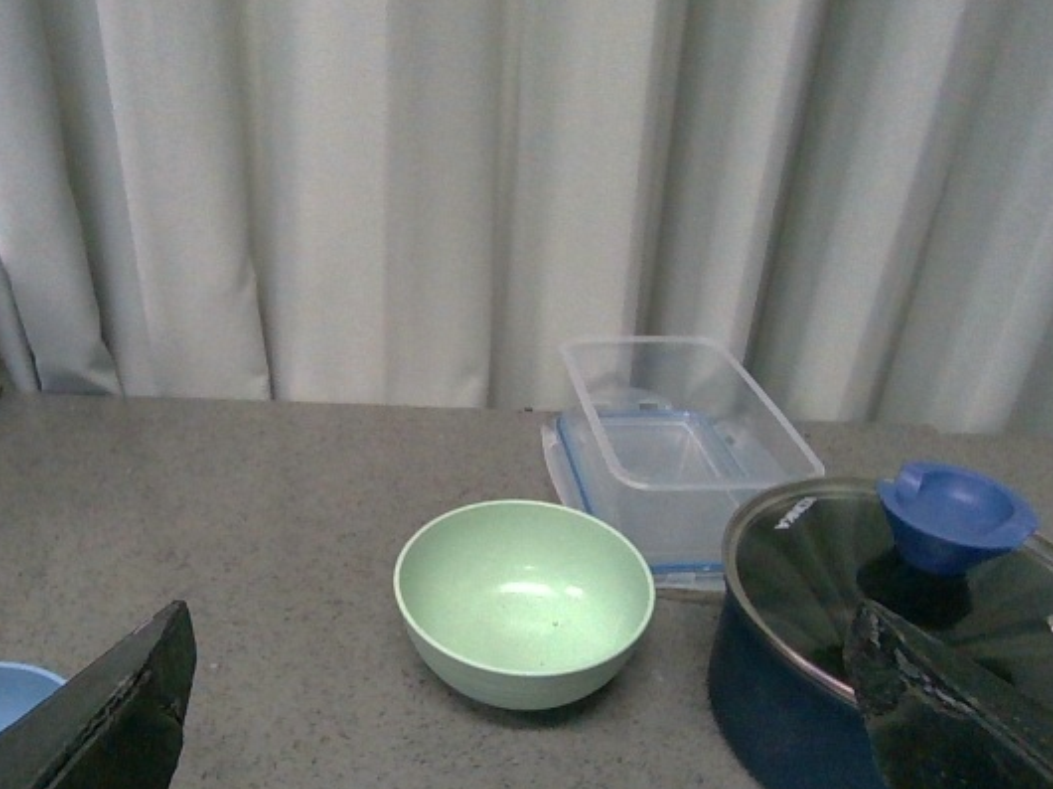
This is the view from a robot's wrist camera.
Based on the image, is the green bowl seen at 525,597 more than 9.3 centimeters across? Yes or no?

Yes.

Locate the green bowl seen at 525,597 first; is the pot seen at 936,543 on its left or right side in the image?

Right.

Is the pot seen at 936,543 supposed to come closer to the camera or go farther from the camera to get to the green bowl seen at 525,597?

Farther.

